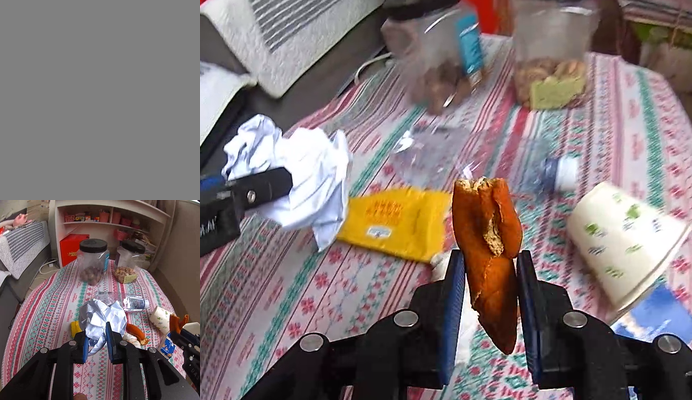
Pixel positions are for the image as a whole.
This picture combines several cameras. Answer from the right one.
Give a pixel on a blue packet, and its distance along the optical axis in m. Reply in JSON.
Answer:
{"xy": [664, 316], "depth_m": 0.176}

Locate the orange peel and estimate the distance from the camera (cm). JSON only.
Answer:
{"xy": [491, 253], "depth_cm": 11.0}

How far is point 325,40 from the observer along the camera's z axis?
0.79 metres

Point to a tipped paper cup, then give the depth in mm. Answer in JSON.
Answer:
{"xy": [625, 245], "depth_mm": 189}

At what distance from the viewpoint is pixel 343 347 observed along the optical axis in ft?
0.25

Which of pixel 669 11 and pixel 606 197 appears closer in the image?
pixel 606 197

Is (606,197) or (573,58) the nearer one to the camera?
(606,197)

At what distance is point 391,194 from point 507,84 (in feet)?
0.78

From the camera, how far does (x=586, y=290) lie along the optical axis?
22.3 centimetres

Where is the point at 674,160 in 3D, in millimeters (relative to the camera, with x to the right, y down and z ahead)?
(250, -42, 273)

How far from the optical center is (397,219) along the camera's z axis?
0.973 ft

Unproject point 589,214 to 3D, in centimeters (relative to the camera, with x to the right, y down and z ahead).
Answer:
(10.6, 1.1, 21.3)

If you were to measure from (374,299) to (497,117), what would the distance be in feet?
0.84

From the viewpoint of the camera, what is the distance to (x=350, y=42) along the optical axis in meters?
0.92

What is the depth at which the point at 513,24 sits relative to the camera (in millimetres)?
310

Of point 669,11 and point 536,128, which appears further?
point 669,11

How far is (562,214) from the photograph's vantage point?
27.3cm

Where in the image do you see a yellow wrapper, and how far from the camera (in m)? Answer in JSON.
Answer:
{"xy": [391, 225], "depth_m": 0.294}

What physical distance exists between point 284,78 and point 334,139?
0.68 metres

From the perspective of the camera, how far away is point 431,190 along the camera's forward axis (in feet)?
1.00

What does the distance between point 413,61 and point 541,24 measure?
0.16m
